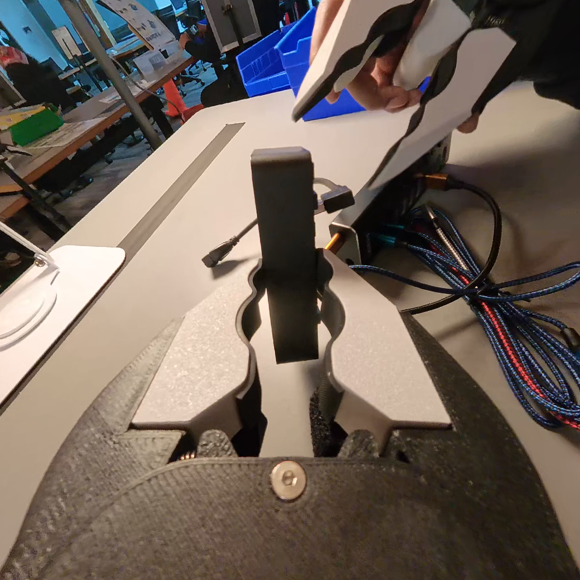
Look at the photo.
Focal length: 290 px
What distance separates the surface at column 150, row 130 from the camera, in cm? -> 60.5 cm
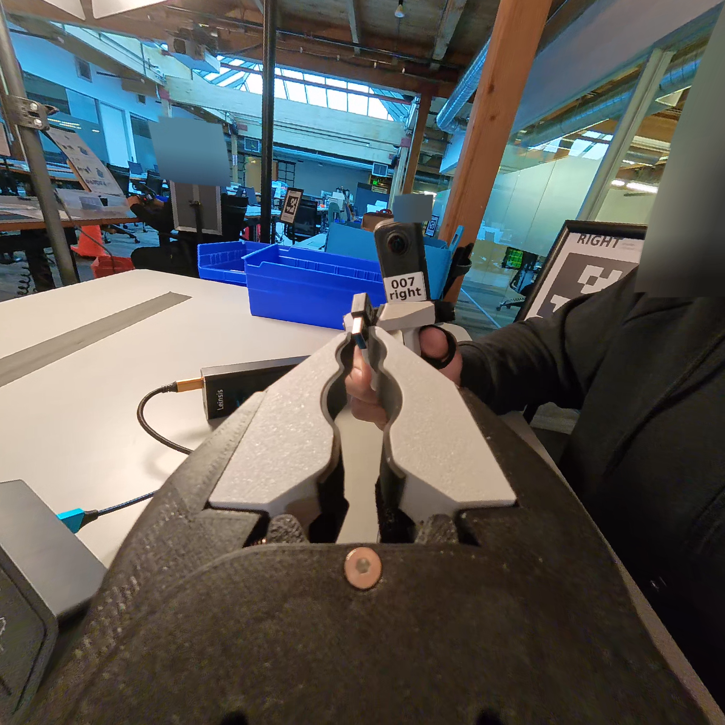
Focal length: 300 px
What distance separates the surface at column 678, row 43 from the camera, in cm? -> 205.8 cm
